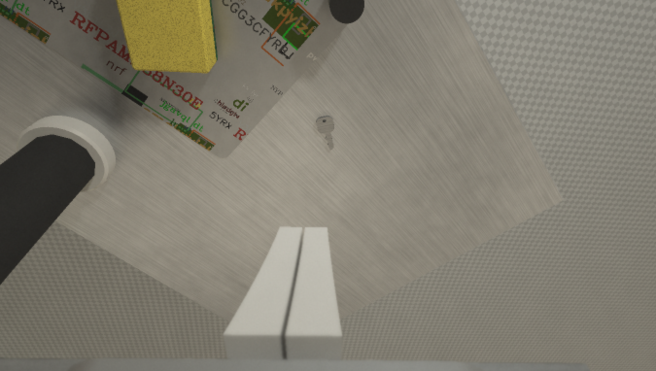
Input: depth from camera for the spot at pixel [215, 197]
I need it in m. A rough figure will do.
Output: Close to 0.47 metres.
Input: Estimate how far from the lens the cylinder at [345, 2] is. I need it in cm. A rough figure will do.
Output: It's roughly 30 centimetres from the lens.
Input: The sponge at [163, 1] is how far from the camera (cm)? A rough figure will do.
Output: I'd estimate 30 centimetres.
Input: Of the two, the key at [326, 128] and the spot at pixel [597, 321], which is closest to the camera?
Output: the key at [326, 128]
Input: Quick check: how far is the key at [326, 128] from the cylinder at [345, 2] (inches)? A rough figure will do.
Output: About 6 inches apart.
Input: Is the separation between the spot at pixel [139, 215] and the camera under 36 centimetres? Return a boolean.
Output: False
